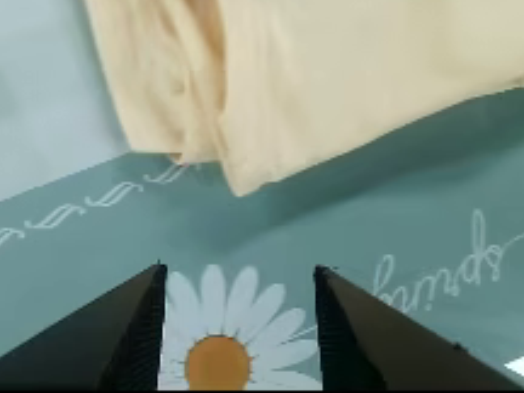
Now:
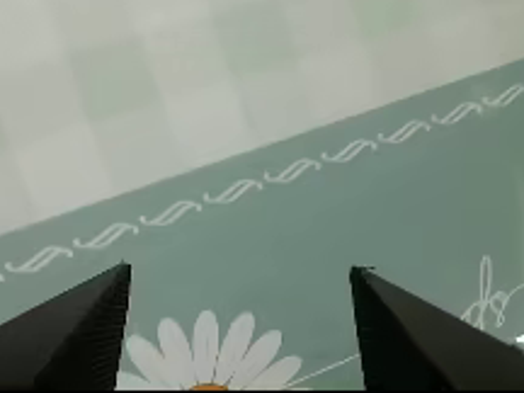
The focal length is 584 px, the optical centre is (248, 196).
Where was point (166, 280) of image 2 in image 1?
[173, 236]
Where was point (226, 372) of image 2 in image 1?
[234, 324]
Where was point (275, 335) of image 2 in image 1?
[279, 289]
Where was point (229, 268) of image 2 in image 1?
[233, 224]
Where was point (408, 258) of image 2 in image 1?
[404, 214]
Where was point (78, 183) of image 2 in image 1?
[90, 145]
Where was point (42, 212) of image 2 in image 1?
[56, 173]
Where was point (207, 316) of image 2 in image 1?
[214, 270]
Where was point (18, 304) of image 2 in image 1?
[36, 259]
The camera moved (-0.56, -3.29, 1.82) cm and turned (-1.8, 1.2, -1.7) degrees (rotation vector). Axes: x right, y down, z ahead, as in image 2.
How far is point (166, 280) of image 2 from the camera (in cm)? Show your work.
Match in image 1: (173, 236)
Lens distortion: small
With the camera's turn undone = (173, 236) rotated by (1.8, -1.2, 1.7) degrees = (160, 215)
Parallax in y = 215 - 280 = -65 px
Pixels from centre = 215 - 196 = 19 px
Depth = (focal length * move down - pixels from centre * move ahead) / parallax = (584 * (-3.29) - 19 * 1.82) / (-65) = (-1921.36 - 34.58) / (-65) = -1955.94 / (-65) = 30.1 cm
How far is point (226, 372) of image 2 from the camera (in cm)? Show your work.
Match in image 1: (234, 324)
Lens distortion: small
With the camera's turn undone = (234, 324) rotated by (1.8, -1.2, 1.7) degrees = (218, 304)
Parallax in y = 304 - 372 = -68 px
Pixels from centre = 304 - 196 = 108 px
Depth = (focal length * move down - pixels from centre * move ahead) / parallax = (584 * (-3.29) - 108 * 1.82) / (-68) = (-1921.36 - 196.56) / (-68) = -2117.92 / (-68) = 31.1 cm
